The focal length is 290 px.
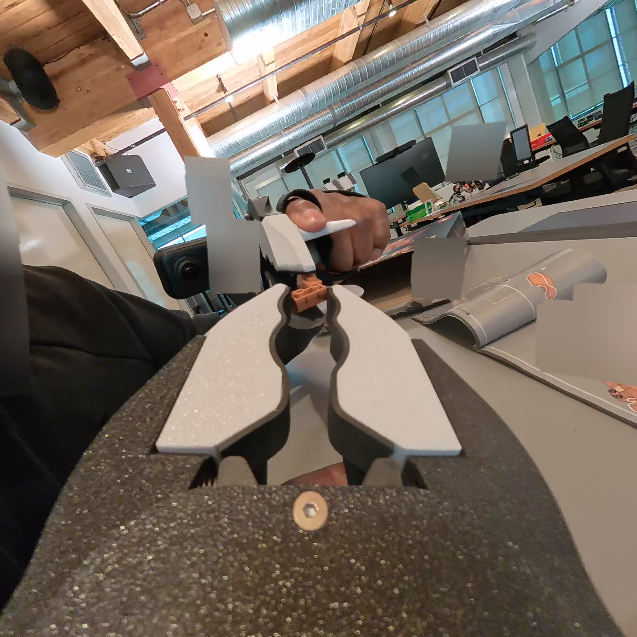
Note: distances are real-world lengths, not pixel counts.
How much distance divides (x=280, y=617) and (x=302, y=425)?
10.75 inches

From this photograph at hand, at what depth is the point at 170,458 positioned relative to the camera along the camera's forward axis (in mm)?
61

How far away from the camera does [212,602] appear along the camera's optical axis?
1.61 inches

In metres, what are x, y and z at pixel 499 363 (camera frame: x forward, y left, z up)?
(0.255, -0.152, -0.037)

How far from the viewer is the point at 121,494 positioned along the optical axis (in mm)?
55

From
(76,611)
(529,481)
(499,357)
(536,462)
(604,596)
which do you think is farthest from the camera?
(499,357)

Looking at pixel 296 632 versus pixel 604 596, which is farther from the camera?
pixel 604 596

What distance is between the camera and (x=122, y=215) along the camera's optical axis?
3.606m

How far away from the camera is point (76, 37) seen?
233.9 centimetres

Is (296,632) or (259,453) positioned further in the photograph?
(259,453)

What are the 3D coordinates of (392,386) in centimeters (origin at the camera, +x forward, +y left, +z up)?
(8.0, -1.9, -1.8)

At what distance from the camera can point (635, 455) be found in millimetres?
150

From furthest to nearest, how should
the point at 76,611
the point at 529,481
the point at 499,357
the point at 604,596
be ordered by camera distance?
the point at 499,357
the point at 604,596
the point at 529,481
the point at 76,611

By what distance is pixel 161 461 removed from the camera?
6.0 cm

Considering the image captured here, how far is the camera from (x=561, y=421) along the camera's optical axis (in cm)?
18.2

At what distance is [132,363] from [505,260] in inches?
21.31

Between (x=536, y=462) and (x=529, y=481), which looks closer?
(x=529, y=481)

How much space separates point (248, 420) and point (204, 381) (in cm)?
1.8

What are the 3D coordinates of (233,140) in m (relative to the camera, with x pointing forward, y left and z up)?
(4.152, 1.269, 2.632)

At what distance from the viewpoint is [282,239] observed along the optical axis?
0.154 metres

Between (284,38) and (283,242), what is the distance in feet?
10.437

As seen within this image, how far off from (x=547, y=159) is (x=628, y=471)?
578.1 centimetres

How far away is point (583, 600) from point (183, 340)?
1.365 ft
